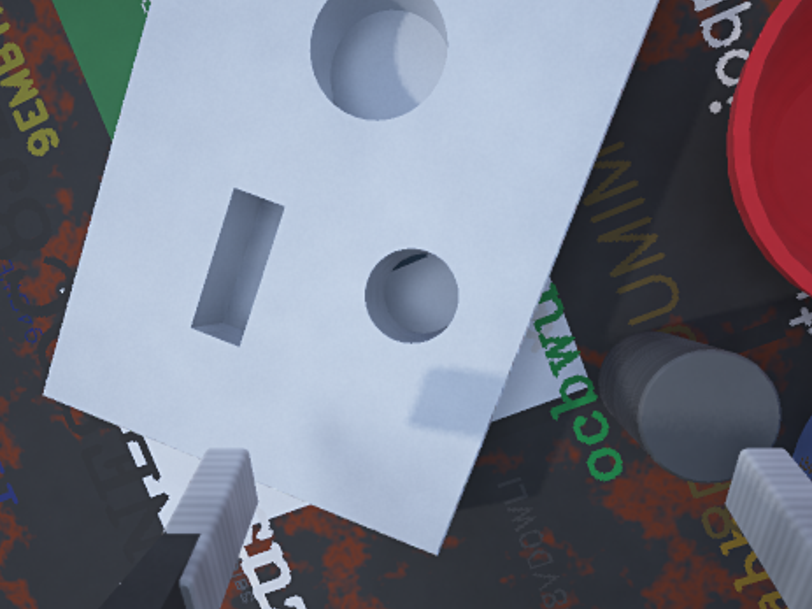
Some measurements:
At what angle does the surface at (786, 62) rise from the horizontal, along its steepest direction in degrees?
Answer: Roughly 53 degrees.
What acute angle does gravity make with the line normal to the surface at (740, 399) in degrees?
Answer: Roughly 0 degrees.
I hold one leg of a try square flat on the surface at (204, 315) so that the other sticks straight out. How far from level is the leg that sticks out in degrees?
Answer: Roughly 1 degree.
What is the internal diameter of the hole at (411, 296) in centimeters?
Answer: Roughly 2.1 centimeters.
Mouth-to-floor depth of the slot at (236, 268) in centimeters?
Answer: Roughly 1.8 centimeters.
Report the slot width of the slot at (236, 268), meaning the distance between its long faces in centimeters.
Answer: Roughly 1.3 centimeters.
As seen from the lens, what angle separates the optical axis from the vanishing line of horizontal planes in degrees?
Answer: Roughly 82 degrees.
